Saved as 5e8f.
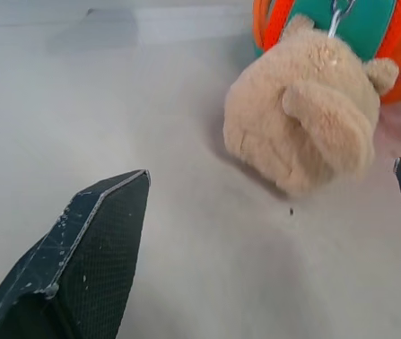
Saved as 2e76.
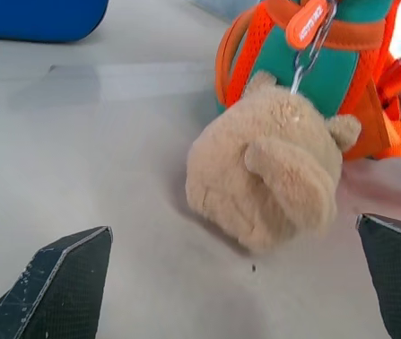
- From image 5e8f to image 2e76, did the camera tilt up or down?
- Up.
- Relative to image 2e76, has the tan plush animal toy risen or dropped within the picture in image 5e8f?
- Risen.
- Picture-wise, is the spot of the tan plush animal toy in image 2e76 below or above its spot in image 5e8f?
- Below.
